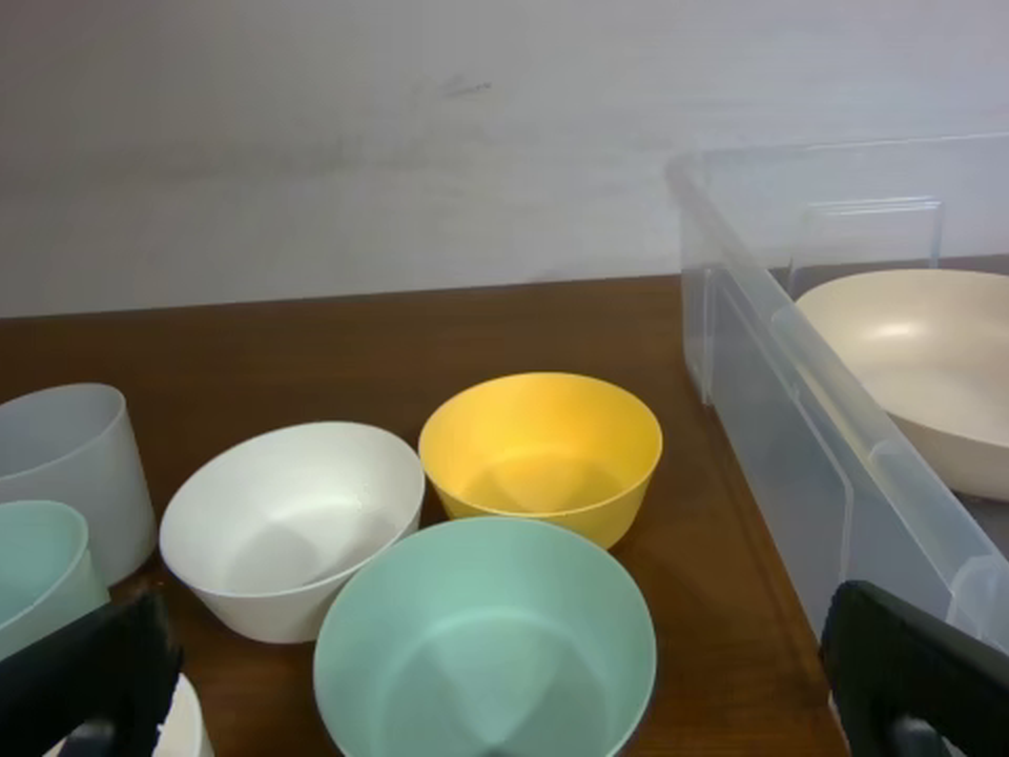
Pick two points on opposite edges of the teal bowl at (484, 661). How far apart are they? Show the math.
Physical size ≈ 11.9 cm
Edge pixels: (320, 637), (652, 637)
Apparent size = 652 - 320 = 332 px
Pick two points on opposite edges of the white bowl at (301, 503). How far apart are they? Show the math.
Physical size ≈ 11.5 cm
Edge pixels: (208, 605), (372, 427)
Apparent size = sqrt((372 - 208)^2 + (605 - 427)^2) = 242 px
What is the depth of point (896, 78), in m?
0.535
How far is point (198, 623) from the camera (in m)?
0.312
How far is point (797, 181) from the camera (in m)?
0.437
